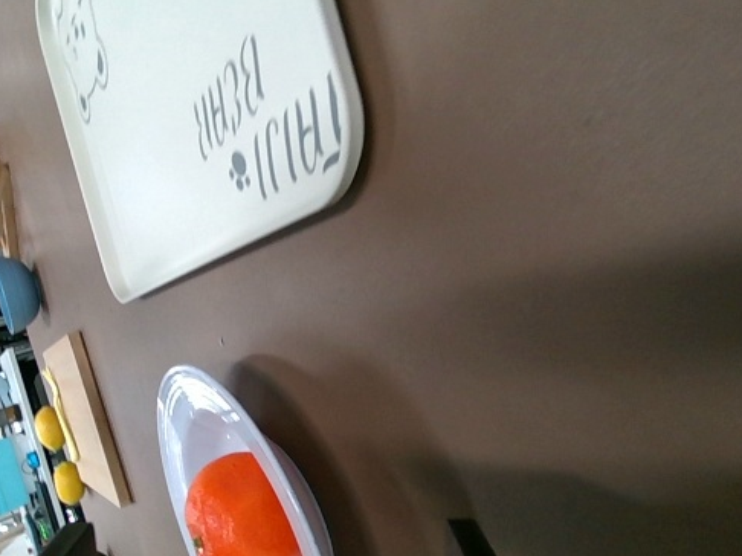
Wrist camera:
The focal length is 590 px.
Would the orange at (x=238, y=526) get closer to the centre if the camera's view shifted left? Yes
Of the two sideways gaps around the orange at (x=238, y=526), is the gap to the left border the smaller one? Yes
